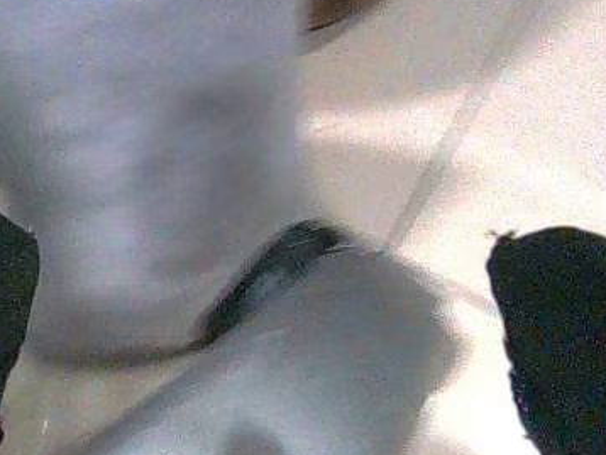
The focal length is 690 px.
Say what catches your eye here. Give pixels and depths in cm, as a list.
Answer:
- pillow (131,39): 34.4 cm

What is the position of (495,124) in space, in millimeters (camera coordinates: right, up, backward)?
(168, 92, -632)

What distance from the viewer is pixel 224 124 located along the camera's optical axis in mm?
402

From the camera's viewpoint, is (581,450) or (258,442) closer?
(581,450)

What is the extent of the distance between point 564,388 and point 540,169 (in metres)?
0.56

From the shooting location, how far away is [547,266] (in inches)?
3.76

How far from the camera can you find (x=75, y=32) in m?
0.33

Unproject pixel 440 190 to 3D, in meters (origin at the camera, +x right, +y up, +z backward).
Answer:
(0.114, 0.032, -0.598)

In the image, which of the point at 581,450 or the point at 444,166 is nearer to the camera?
the point at 581,450

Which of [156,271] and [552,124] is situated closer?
[156,271]

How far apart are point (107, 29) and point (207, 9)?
54 mm

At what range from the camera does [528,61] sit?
26.16 inches

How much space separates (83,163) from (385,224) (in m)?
0.28

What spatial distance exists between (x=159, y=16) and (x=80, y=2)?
4.1cm

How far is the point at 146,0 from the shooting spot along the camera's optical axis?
334 mm

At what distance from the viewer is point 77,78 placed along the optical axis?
34.9cm

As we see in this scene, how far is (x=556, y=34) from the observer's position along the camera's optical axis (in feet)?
2.23

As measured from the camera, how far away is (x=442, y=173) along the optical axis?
60.6cm
